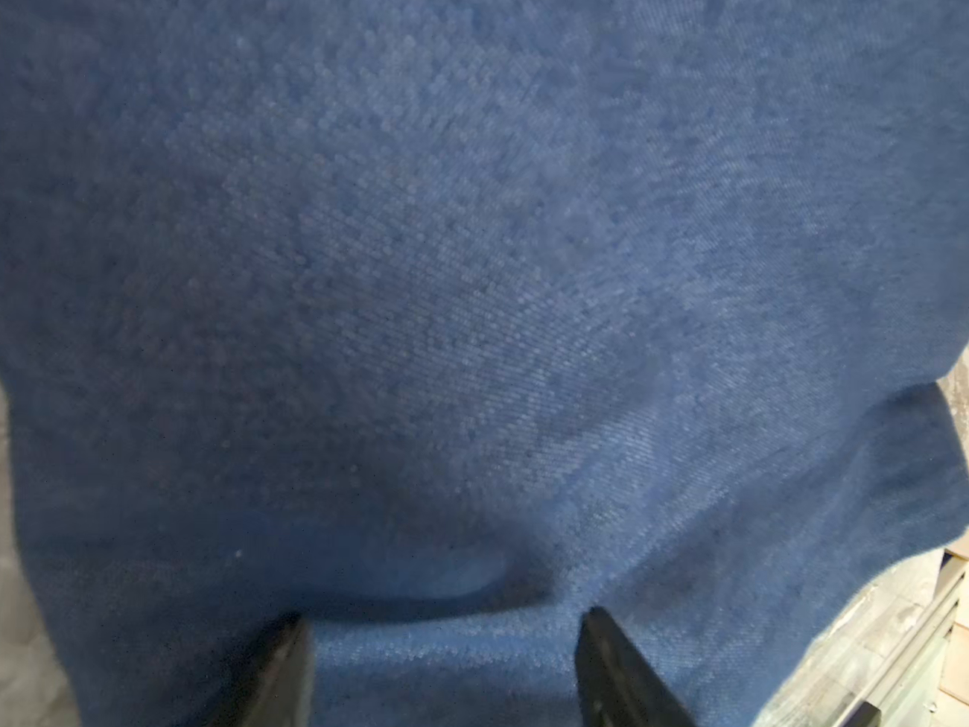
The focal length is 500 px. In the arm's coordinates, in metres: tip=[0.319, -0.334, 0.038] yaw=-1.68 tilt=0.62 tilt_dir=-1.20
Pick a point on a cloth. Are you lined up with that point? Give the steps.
Cloth: at (489, 228)
Spot straight below the gripper: (408, 608)
Offset right in the picture ≈ 0.003 m
Offset up in the picture ≈ 0.071 m
Picture right, in the arm's axes = (cos(yaw), sin(yaw)) = (cos(-1.68), sin(-1.68)) = (-0.109, -0.994)
Picture up, in the arm's axes = (-sin(yaw), cos(yaw)) = (0.994, -0.109)
Move = offset right × picture right + offset up × picture up = 0.003 × (-0.109, -0.994) + 0.071 × (0.994, -0.109) = (0.070, -0.011) m
Goal = tip + move = (0.319, -0.334) + (0.070, -0.011) = (0.389, -0.345) m
Distance to move = √(0.070² + (-0.011)²) = 0.071 m
Lined up (within 0.02 m)? 0.071 ≥ 0.02, so no
